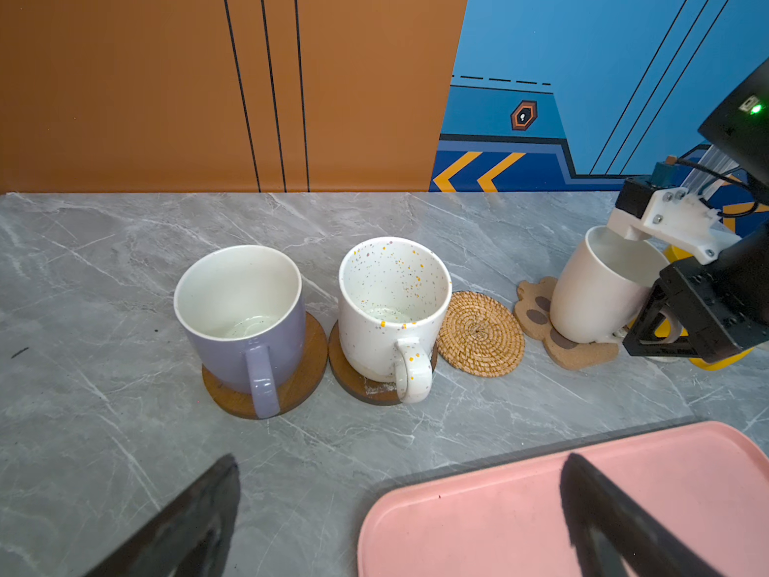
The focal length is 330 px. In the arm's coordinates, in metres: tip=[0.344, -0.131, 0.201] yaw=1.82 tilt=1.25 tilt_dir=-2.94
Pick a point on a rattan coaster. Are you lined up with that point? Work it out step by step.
Rattan coaster: pixel (480, 334)
Where the gripper would land if it went straight down: (357, 569)
Offset right in the image ≈ 0.120 m
Offset up in the image ≈ 0.190 m
Image right, in the arm's axes = (cos(yaw), sin(yaw)) = (cos(1.82), sin(1.82)) = (-0.247, 0.969)
Image up, in the arm's axes = (-sin(yaw), cos(yaw)) = (-0.969, -0.247)
Move = offset right × image right + offset up × image up = 0.120 × (-0.247, 0.969) + 0.190 × (-0.969, -0.247) = (-0.214, 0.069) m
New position = tip + move = (0.344, -0.131) + (-0.214, 0.069) = (0.130, -0.062) m
Length of the move = √((-0.214)² + 0.069²) = 0.225 m
Lined up (within 0.02 m)? 0.225 ≥ 0.02, so no
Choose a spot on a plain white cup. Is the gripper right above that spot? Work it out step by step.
Plain white cup: pixel (601, 292)
Where the gripper would land if it went straight down: (357, 569)
Offset right in the image ≈ 0.204 m
Offset up in the image ≈ 0.178 m
Image right, in the arm's axes = (cos(yaw), sin(yaw)) = (cos(1.82), sin(1.82)) = (-0.247, 0.969)
Image up, in the arm's axes = (-sin(yaw), cos(yaw)) = (-0.969, -0.247)
Move = offset right × image right + offset up × image up = 0.204 × (-0.247, 0.969) + 0.178 × (-0.969, -0.247) = (-0.223, 0.154) m
New position = tip + move = (0.344, -0.131) + (-0.223, 0.154) = (0.121, 0.023) m
Length of the move = √((-0.223)² + 0.154²) = 0.271 m
Lined up (within 0.02 m)? 0.271 ≥ 0.02, so no
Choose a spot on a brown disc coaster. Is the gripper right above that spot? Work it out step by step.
Brown disc coaster: pixel (298, 391)
Where the gripper would land if it went straight down: (357, 569)
Offset right in the image ≈ -0.061 m
Offset up in the image ≈ 0.114 m
Image right, in the arm's axes = (cos(yaw), sin(yaw)) = (cos(1.82), sin(1.82)) = (-0.247, 0.969)
Image up, in the arm's axes = (-sin(yaw), cos(yaw)) = (-0.969, -0.247)
Move = offset right × image right + offset up × image up = -0.061 × (-0.247, 0.969) + 0.114 × (-0.969, -0.247) = (-0.095, -0.087) m
New position = tip + move = (0.344, -0.131) + (-0.095, -0.087) = (0.249, -0.218) m
Length of the move = √((-0.095)² + (-0.087)²) = 0.129 m
Lined up (within 0.02 m)? 0.129 ≥ 0.02, so no
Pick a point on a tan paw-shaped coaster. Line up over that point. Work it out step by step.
Tan paw-shaped coaster: pixel (569, 349)
Where the gripper would land if it went straight down: (357, 569)
Offset right in the image ≈ 0.219 m
Offset up in the image ≈ 0.180 m
Image right, in the arm's axes = (cos(yaw), sin(yaw)) = (cos(1.82), sin(1.82)) = (-0.247, 0.969)
Image up, in the arm's axes = (-sin(yaw), cos(yaw)) = (-0.969, -0.247)
Move = offset right × image right + offset up × image up = 0.219 × (-0.247, 0.969) + 0.180 × (-0.969, -0.247) = (-0.229, 0.168) m
New position = tip + move = (0.344, -0.131) + (-0.229, 0.168) = (0.115, 0.037) m
Length of the move = √((-0.229)² + 0.168²) = 0.284 m
Lined up before the move (within 0.02 m)? 0.284 ≥ 0.02, so no
